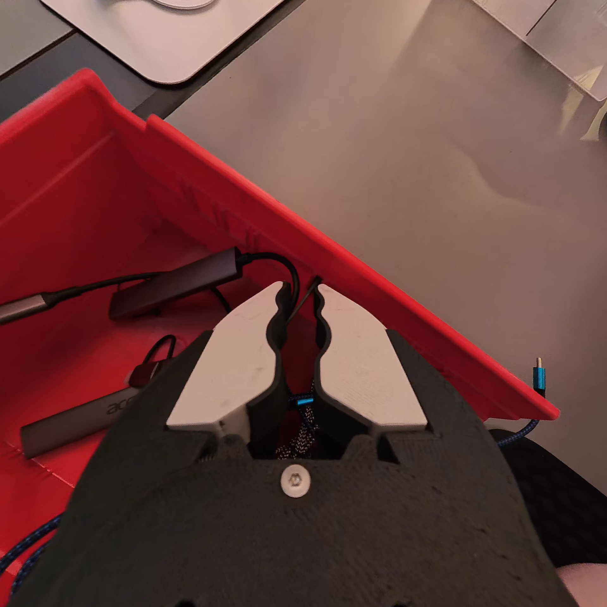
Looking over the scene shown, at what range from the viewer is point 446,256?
0.26 metres

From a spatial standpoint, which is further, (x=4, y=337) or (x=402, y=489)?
(x=4, y=337)

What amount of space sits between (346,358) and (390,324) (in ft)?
0.23

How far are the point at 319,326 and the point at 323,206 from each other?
17.3cm

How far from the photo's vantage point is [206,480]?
0.05m

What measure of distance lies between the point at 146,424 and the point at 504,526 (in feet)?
0.26

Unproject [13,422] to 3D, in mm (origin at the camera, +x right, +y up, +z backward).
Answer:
(-190, -78, -167)

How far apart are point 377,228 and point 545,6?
0.36m

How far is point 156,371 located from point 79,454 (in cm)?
7.6

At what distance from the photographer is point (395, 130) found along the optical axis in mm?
275

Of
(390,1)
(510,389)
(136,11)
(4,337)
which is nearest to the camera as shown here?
(510,389)

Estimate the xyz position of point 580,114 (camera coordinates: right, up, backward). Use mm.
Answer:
(359, 245, -330)

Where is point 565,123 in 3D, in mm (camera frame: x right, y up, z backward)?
(331, 227, -321)

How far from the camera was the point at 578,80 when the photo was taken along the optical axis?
336 mm

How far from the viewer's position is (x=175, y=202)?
0.565ft

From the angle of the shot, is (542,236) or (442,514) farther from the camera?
(542,236)

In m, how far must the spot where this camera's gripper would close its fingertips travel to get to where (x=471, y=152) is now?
0.29

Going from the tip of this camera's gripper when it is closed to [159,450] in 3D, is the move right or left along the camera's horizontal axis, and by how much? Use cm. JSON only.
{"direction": "left", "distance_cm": 3.2}

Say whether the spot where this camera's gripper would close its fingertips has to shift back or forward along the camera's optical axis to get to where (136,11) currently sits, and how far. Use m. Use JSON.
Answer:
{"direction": "forward", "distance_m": 0.101}

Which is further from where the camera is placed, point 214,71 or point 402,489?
point 214,71

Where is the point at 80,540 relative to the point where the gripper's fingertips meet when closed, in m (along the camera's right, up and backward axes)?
(-0.040, -0.052, 0.098)

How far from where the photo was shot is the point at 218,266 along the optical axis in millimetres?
159

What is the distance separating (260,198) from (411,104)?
10.97 inches

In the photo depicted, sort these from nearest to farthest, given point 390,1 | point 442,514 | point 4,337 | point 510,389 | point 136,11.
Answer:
point 442,514
point 510,389
point 4,337
point 136,11
point 390,1

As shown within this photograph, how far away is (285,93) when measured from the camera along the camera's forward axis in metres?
0.26

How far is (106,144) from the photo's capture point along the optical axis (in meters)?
0.14

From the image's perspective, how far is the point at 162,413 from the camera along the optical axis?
6.6 cm
